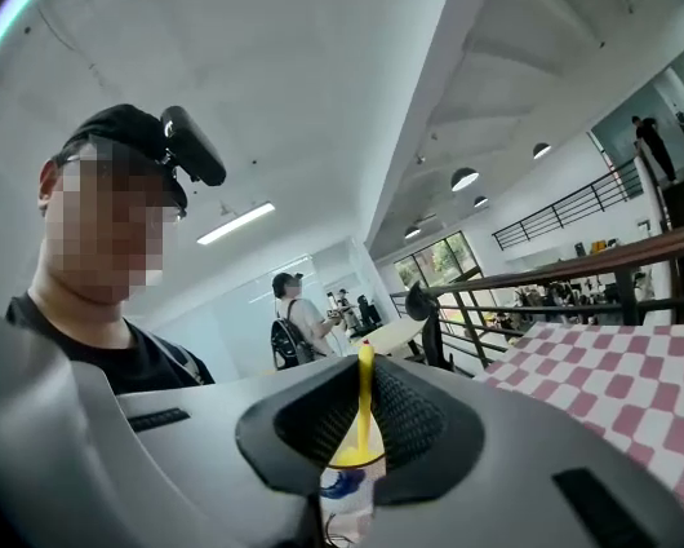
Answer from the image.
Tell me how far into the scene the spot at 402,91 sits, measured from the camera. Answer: 0.86 m.
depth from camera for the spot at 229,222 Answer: 2.44 m.
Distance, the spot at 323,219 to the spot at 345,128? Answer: 1.86 m.
